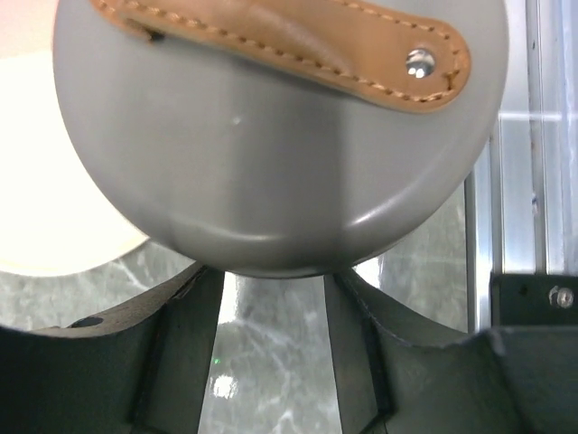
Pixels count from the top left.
* **the grey lid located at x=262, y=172 from gripper fingertips:** 8.3cm
